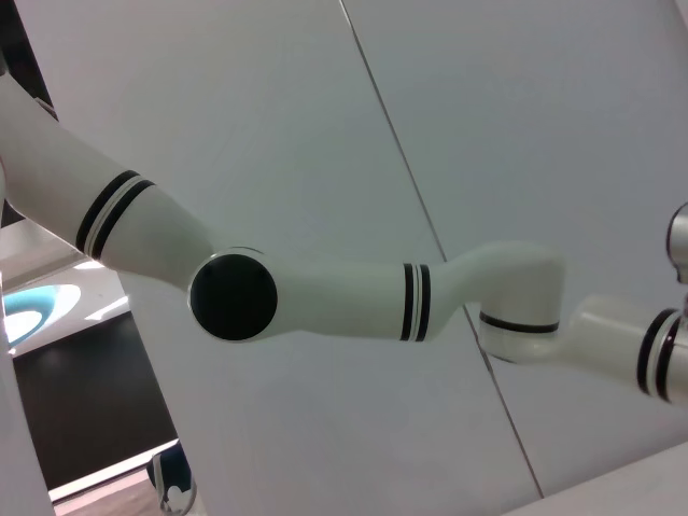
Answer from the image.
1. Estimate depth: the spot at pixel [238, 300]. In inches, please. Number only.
17.9
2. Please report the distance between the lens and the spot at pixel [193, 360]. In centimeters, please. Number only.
85.6
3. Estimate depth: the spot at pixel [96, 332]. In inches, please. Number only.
202.9
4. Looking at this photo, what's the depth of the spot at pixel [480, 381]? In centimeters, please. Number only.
83.4
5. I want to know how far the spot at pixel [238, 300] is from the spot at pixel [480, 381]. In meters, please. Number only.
0.471
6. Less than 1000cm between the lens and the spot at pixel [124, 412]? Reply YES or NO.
YES
